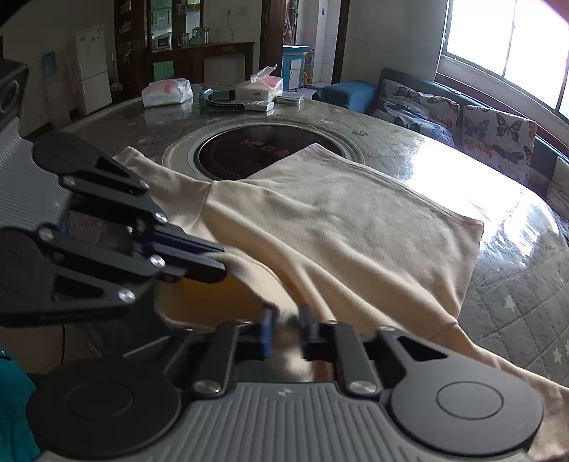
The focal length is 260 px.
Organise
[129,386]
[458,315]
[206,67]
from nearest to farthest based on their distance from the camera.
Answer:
1. [129,386]
2. [458,315]
3. [206,67]

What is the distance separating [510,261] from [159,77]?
3.792 meters

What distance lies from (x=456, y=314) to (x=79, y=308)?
0.859 ft

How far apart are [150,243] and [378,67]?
88.96 inches

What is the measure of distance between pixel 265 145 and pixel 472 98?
2079 mm

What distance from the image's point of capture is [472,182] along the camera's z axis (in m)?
0.399

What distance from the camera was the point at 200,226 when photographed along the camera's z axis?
0.242m

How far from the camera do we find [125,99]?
3.056m

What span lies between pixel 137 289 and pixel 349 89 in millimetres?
1664

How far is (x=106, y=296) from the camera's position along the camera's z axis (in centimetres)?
10.0

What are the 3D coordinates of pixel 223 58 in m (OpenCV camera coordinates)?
(-0.593, -1.825, 2.046)

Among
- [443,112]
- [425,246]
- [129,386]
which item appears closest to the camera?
[129,386]

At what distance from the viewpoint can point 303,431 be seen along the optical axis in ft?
0.142

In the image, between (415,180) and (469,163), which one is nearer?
(415,180)

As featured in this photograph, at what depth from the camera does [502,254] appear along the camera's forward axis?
0.264 metres

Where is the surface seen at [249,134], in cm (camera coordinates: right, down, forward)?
(-6.5, -20.0, 44.5)

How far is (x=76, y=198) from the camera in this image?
0.115 m

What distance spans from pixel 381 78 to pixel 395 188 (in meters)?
1.878

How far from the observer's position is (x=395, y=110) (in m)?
1.508

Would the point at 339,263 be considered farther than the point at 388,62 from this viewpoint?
No

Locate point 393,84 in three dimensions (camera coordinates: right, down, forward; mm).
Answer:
(802, -1191, 1560)

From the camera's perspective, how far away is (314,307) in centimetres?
15.8

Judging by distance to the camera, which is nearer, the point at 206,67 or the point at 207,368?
the point at 207,368
